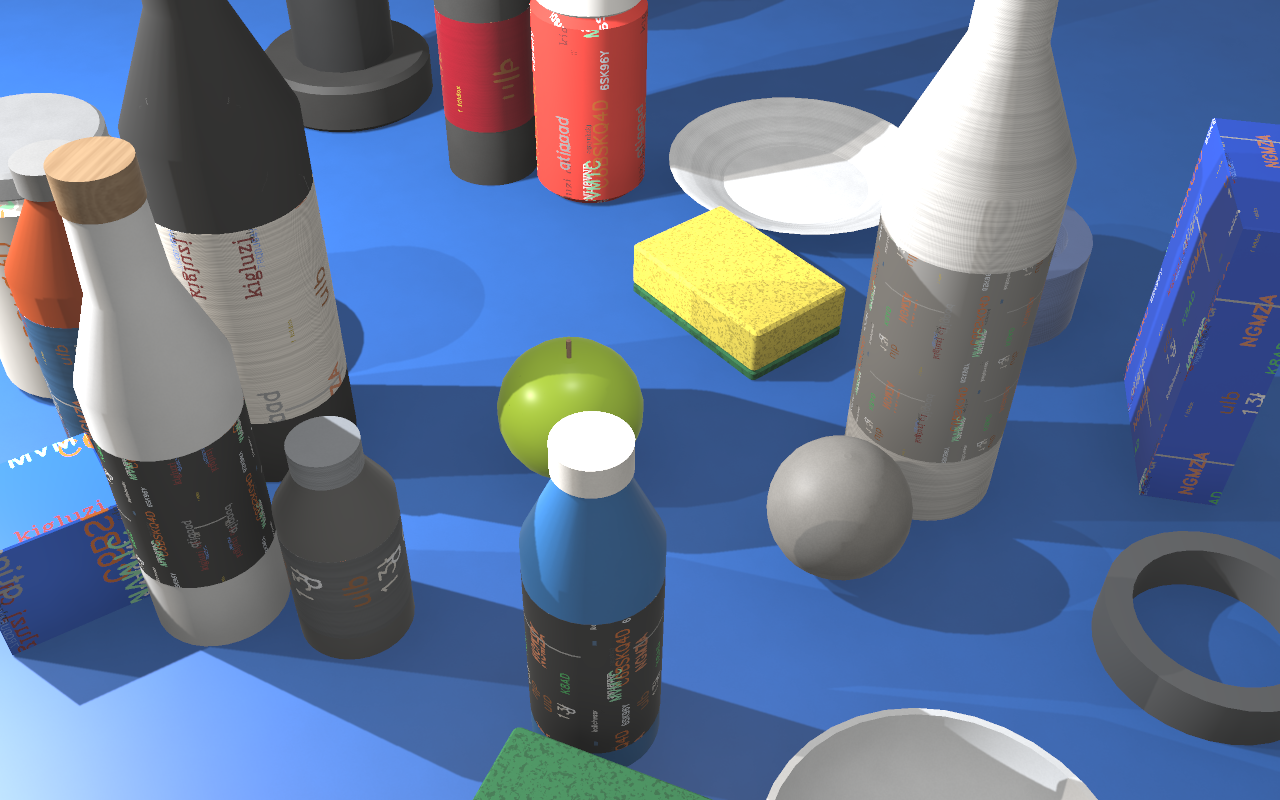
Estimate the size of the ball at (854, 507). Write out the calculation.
Real size: about 6.5 cm
Endpoints: (767, 507), (912, 507)
Apparent size = 912 - 767 = 145 px
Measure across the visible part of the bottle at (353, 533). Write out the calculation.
Real size: about 4.9 cm
Endpoints: (282, 552), (401, 522)
Apparent size = sqrt((401 - 282)^2 + (552 - 522)^2) = 123 px
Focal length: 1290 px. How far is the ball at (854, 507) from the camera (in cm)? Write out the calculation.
Depth = focal length * real size / apparent size = 1290 * 6.5 / 145 = 57.8 cm
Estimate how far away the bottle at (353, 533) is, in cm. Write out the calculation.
Depth = focal length * real size / apparent size = 1290 * 4.9 / 123 = 51.4 cm
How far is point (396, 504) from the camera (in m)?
0.54
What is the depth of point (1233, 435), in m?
0.62
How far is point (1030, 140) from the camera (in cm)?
50.8
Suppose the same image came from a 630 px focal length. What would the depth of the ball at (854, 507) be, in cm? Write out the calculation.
Depth = focal length * real size / apparent size = 630 * 6.5 / 145 = 28.2 cm
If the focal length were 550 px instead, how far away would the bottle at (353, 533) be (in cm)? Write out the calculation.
Depth = focal length * real size / apparent size = 550 * 4.9 / 123 = 21.9 cm
